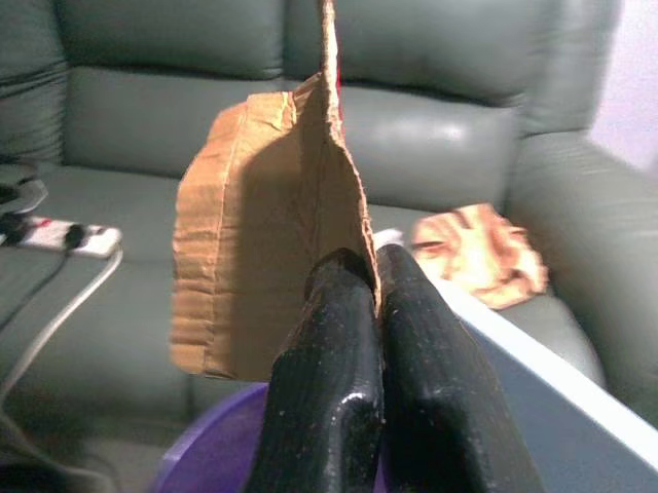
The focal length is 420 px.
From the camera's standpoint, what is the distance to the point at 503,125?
35.53 inches

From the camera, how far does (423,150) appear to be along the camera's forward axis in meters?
0.891

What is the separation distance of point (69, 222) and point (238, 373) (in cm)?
78.2

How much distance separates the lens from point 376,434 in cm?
5.7

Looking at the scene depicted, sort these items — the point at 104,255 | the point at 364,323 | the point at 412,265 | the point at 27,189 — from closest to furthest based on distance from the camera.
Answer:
the point at 364,323
the point at 412,265
the point at 104,255
the point at 27,189

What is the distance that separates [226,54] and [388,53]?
346 millimetres

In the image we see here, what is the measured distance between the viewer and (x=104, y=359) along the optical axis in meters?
0.568

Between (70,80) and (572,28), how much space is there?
1.124 metres

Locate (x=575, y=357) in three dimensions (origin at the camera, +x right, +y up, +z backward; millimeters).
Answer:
(343, -163, -576)

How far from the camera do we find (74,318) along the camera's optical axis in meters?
0.592

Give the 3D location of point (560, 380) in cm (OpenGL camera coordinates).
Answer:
(16.9, -10.2, -30.2)

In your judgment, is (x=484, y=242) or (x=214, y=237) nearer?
(x=214, y=237)

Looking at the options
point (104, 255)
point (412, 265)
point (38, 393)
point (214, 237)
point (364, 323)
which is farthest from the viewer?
point (104, 255)

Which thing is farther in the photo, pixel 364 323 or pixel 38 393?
pixel 38 393

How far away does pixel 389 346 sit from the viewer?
0.065 m

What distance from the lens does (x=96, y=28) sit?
0.900 metres

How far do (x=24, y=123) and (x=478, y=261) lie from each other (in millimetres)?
1039

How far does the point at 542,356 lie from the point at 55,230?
774 millimetres

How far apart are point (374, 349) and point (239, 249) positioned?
0.300 ft

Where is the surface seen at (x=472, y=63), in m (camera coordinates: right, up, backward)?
(0.295, 0.363, -0.852)

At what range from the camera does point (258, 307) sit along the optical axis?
0.448 ft

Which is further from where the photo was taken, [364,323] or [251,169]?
[251,169]

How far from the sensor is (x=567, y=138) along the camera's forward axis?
89.6 cm
